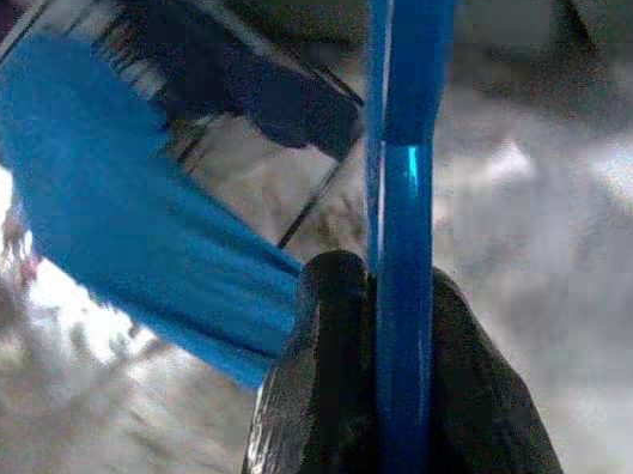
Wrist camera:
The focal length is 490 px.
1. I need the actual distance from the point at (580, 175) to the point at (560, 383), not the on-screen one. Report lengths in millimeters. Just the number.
385
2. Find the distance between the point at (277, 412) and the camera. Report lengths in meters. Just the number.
0.061
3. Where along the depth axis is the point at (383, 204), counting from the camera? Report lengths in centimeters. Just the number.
6.1
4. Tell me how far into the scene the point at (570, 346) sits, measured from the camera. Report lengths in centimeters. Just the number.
74.6
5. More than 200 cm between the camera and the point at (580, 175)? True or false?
False.
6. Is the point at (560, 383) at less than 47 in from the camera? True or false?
True.
